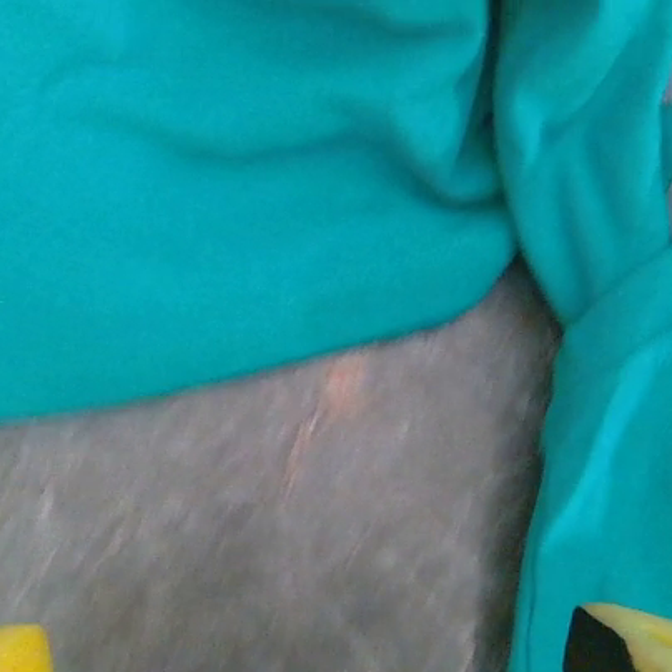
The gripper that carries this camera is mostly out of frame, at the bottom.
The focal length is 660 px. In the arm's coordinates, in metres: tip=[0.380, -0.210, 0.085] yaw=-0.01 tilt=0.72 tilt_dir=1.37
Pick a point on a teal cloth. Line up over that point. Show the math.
Teal cloth: at (67, 203)
Spot straight below the gripper: (265, 610)
Offset right in the picture: about -0.053 m
Offset up in the picture: about 0.103 m
Picture right, in the arm's axes = (cos(yaw), sin(yaw)) = (cos(-0.01), sin(-0.01)) = (1.000, -0.010)
Picture up, in the arm's axes = (-sin(yaw), cos(yaw)) = (0.010, 1.000)
Move = offset right * picture right + offset up * picture up = -0.053 * (1.000, -0.010) + 0.103 * (0.010, 1.000) = (-0.052, 0.104) m
New position = tip + move = (0.380, -0.210) + (-0.052, 0.104) = (0.328, -0.106) m
Length of the move = sqrt((-0.052)^2 + 0.104^2) = 0.116 m
Lined up before moving (within 0.02 m)? 0.116 >= 0.02, so no
